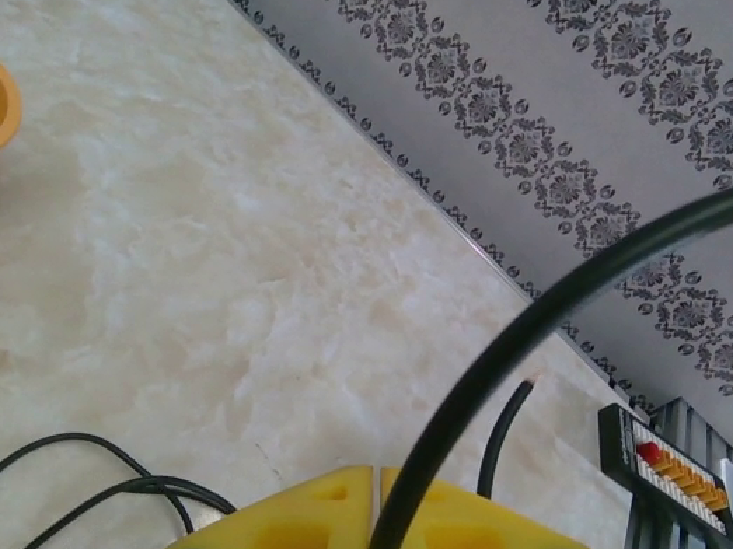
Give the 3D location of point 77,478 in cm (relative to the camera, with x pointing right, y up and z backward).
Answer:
(-12.6, -8.9, -23.8)

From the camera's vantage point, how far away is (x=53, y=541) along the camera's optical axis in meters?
0.219

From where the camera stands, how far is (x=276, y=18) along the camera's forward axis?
2.108 feet

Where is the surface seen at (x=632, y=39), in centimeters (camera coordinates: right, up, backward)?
(23.2, 20.4, -48.1)

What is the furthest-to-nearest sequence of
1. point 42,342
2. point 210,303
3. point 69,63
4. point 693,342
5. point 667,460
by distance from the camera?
1. point 693,342
2. point 667,460
3. point 69,63
4. point 210,303
5. point 42,342

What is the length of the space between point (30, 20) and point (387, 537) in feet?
1.504

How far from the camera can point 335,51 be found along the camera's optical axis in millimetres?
624

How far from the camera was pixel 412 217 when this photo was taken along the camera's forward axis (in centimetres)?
51.1

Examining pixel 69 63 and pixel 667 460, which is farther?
pixel 667 460

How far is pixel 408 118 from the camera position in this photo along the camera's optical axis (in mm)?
614

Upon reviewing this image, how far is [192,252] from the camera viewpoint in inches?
13.68

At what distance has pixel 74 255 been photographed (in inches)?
11.88

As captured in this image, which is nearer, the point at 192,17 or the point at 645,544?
the point at 645,544

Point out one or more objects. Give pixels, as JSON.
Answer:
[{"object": "black cable", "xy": [522, 334]}]

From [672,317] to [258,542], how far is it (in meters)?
0.590

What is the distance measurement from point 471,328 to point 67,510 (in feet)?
1.048

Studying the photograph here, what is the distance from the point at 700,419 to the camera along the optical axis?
0.583 m

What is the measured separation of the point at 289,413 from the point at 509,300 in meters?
0.276
